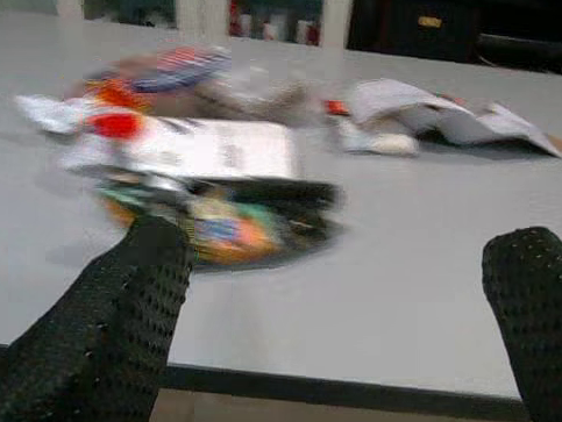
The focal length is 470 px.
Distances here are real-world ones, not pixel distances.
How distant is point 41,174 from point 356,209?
0.21 m

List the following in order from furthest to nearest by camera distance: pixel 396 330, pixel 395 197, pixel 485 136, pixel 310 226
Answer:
1. pixel 485 136
2. pixel 395 197
3. pixel 310 226
4. pixel 396 330

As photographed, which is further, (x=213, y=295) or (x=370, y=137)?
(x=370, y=137)

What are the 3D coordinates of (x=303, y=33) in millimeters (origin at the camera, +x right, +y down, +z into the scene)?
(55, -450, 1173)

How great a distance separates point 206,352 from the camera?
0.20 m

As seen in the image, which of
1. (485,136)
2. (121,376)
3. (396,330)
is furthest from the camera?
(485,136)

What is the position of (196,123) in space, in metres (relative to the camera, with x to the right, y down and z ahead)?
(-0.063, -0.065, 0.347)

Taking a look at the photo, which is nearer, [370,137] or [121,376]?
[121,376]

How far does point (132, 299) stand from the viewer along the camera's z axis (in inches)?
2.86

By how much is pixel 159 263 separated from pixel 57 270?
0.598ft

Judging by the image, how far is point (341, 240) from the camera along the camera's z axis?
0.28 meters

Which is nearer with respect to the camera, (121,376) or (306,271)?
(121,376)

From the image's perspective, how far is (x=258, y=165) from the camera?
31.9 cm

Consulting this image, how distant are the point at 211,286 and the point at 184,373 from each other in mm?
50

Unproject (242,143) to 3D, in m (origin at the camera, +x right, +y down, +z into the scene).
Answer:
(-0.028, -0.048, 0.335)

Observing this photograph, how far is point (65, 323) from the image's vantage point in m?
0.07

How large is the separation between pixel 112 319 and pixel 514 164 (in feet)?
1.36

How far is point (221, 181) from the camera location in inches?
10.47

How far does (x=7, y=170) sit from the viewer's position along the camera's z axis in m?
0.33

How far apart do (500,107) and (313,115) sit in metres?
0.20

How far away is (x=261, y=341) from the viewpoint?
0.683 feet

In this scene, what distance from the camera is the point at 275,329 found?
0.21 m
